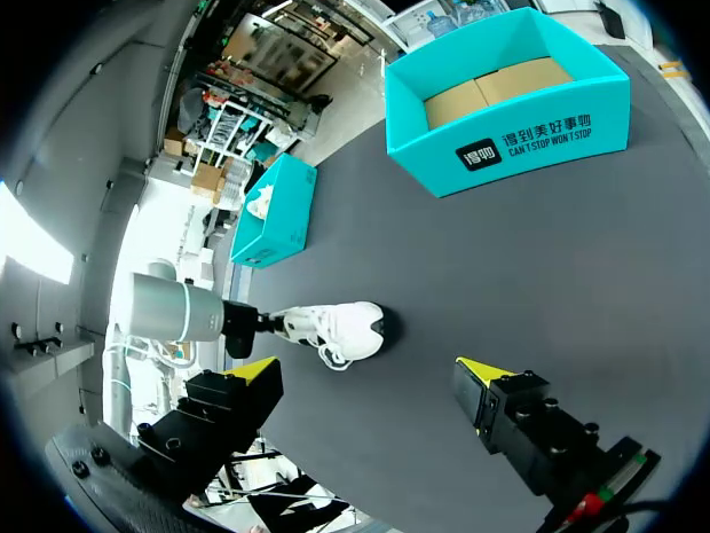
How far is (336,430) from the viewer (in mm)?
442

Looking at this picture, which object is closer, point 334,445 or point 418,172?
point 418,172

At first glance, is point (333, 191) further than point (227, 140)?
No

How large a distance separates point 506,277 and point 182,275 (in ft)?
14.73

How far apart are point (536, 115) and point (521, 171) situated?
0.11 meters

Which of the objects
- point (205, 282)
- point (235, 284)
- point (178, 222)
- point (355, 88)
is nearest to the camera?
point (235, 284)

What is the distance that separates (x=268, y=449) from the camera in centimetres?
157.3

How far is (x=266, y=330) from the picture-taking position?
0.46m

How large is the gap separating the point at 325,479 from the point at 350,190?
74.9 cm

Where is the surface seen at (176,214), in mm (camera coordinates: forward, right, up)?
(3853, -3651, 1075)

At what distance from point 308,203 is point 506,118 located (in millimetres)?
626

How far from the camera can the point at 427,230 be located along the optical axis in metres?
0.40

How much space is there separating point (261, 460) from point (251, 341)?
9.900 feet

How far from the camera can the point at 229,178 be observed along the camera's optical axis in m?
2.56

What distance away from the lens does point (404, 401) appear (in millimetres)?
348

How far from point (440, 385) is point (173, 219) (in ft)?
17.38

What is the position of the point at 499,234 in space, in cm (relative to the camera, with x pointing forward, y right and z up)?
(30.1, 20.9, 4.8)

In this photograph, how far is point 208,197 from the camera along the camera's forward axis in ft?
8.42

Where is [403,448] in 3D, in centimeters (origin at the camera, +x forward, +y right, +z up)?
(31.9, 7.9, -31.2)

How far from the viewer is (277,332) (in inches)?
18.39

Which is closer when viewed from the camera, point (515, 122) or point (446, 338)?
point (515, 122)

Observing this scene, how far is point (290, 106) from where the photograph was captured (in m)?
2.79

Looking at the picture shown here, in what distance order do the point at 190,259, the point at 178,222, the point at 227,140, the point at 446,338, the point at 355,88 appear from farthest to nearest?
1. the point at 178,222
2. the point at 190,259
3. the point at 227,140
4. the point at 355,88
5. the point at 446,338
